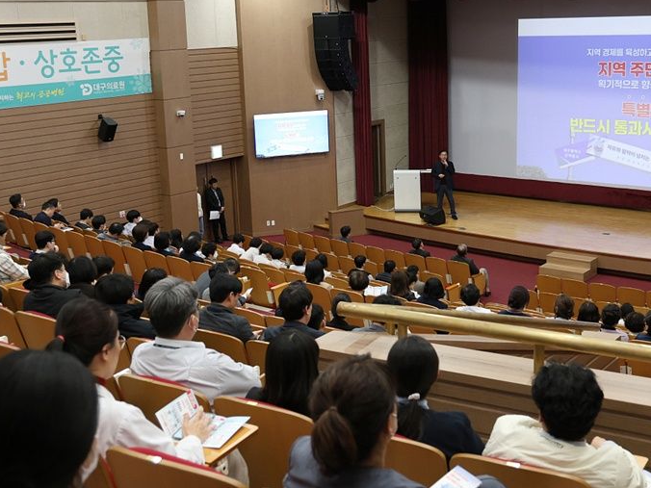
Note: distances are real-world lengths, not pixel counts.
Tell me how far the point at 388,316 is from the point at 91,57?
9294mm

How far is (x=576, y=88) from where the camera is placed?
544 inches

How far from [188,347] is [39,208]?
890 cm

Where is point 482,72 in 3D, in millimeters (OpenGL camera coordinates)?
(2792, 3040, -15190)

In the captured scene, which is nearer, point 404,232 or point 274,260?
point 274,260

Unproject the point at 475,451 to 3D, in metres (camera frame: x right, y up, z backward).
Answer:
(0.46, -0.64, -2.70)

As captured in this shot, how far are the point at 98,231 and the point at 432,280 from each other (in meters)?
4.52

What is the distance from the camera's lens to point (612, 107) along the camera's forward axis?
13422 millimetres

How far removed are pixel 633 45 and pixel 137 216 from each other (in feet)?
25.9

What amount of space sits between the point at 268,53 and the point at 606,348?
1143cm

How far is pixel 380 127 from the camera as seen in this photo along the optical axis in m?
15.9

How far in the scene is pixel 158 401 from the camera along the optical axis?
3.07 metres

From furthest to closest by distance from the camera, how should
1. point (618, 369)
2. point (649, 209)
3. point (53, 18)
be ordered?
point (649, 209) > point (53, 18) > point (618, 369)

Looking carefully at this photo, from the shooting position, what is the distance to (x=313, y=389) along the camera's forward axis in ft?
6.93

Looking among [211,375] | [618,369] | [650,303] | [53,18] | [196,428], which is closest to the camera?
[196,428]

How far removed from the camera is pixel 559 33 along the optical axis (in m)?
13.9

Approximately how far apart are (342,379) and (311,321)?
9.49 feet

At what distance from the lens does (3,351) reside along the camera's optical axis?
12.0 feet

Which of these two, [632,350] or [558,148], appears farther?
[558,148]

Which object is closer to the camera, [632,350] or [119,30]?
[632,350]

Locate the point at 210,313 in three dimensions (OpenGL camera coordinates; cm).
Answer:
(-59, -36, -457)

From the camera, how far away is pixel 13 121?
11.2m

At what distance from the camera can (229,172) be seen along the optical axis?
561 inches
